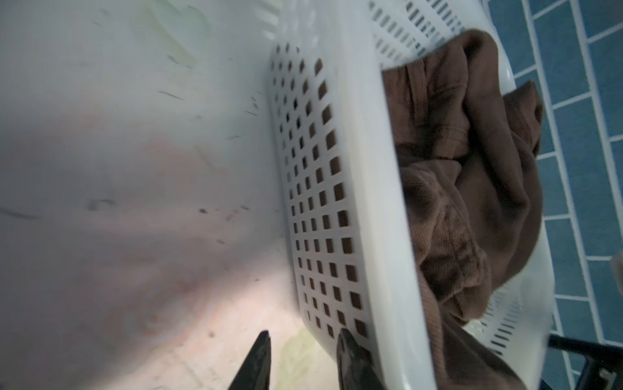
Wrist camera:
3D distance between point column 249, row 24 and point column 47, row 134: 14.0 cm
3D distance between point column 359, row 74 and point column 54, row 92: 13.2 cm
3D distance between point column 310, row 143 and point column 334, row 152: 2.8 cm
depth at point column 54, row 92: 9.7 cm
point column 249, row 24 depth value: 16.4 cm
